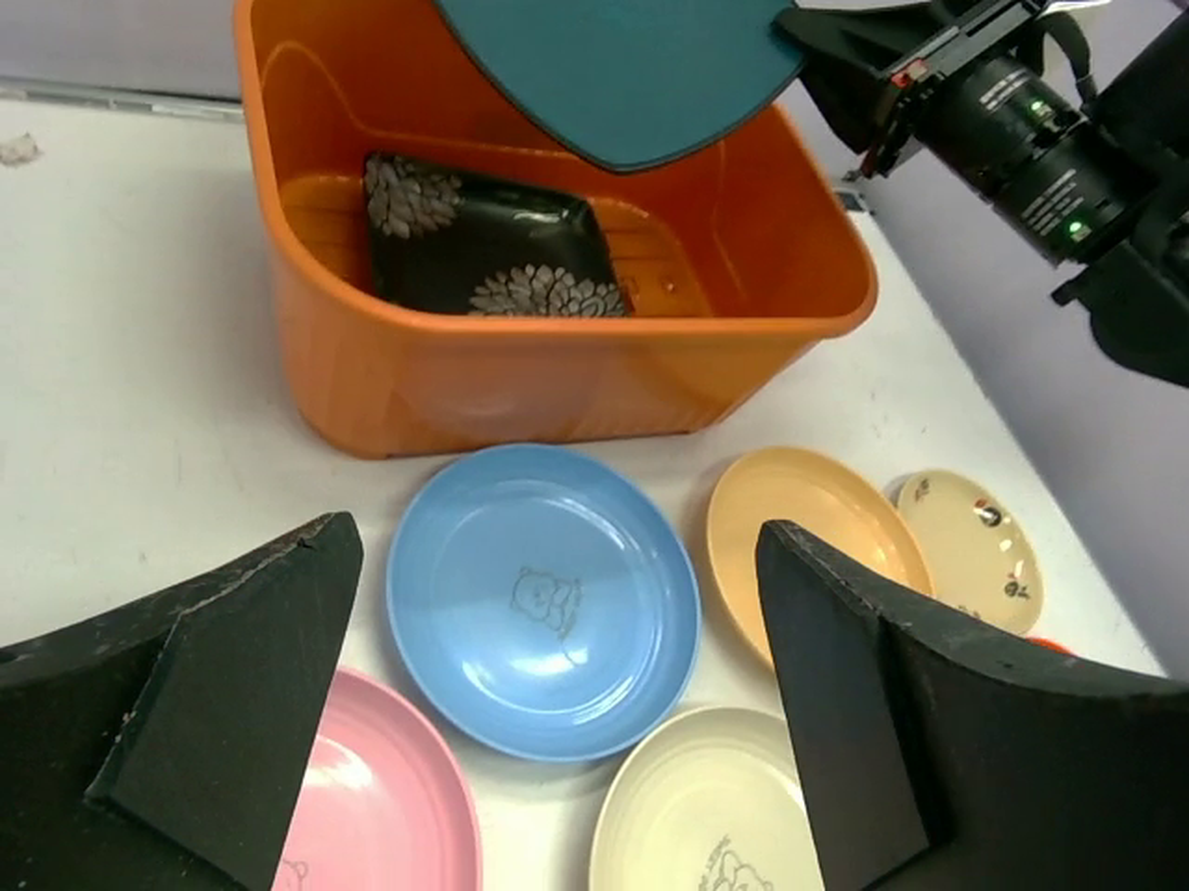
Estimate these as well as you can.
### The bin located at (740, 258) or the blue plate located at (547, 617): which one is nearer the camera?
The blue plate

